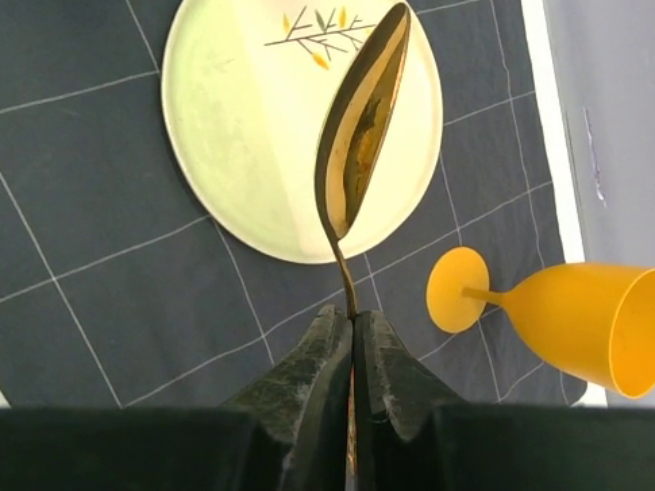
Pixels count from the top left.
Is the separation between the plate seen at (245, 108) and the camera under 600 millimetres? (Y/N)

Y.

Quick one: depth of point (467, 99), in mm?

436 millimetres.

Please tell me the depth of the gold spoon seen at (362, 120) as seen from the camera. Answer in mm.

118 millimetres.

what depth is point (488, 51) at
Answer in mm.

443 millimetres.

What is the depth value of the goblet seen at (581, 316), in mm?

314 millimetres.

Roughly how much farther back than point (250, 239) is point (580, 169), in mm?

194 millimetres.

